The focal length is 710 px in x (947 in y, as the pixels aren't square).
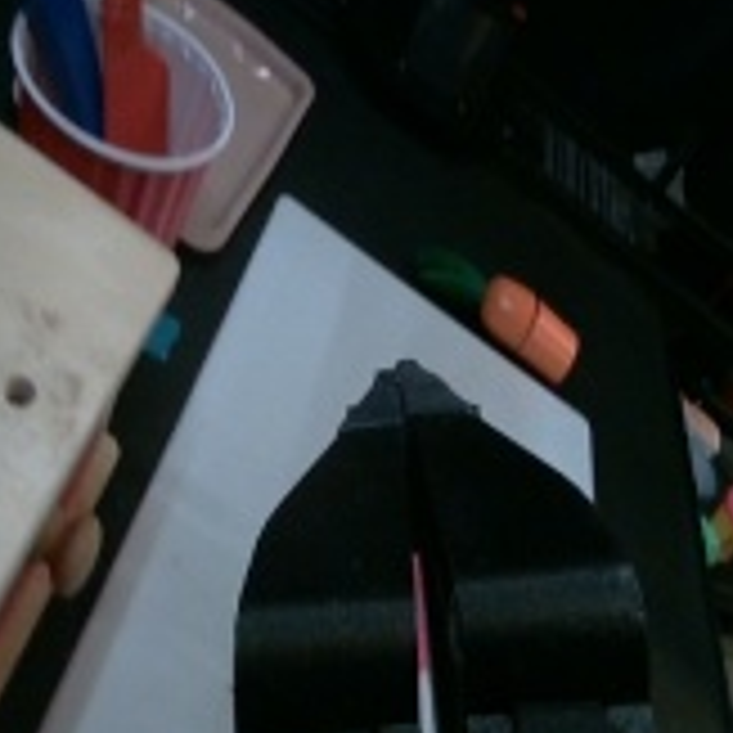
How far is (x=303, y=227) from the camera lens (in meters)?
0.49

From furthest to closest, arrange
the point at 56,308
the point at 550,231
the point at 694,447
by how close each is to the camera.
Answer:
1. the point at 694,447
2. the point at 550,231
3. the point at 56,308

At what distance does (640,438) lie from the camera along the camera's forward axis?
56.9 cm

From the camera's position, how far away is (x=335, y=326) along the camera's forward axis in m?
0.46

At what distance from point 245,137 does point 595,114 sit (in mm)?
495

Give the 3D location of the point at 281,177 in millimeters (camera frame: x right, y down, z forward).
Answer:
(-63, -104, 512)

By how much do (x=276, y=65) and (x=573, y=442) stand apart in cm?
32.7

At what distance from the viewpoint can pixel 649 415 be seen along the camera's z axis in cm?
59.2

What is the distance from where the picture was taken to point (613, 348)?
0.62m

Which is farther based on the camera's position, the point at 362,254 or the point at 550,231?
the point at 550,231

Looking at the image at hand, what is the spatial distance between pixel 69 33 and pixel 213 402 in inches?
6.11

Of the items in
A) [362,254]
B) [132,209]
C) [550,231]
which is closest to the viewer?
[132,209]

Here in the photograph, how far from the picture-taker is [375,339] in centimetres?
47.0

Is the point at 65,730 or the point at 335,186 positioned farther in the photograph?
the point at 335,186

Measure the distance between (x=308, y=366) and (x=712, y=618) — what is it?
32.0cm

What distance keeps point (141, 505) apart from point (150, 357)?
70 mm

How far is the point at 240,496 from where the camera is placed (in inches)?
14.28

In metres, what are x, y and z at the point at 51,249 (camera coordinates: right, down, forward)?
(-0.107, -0.030, 0.240)

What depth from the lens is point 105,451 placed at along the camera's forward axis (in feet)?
1.05

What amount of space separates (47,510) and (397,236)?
1.238 ft

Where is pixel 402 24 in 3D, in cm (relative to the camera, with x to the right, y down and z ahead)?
(3.4, -24.0, 64.1)

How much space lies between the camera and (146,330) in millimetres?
247

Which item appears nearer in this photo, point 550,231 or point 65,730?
point 65,730
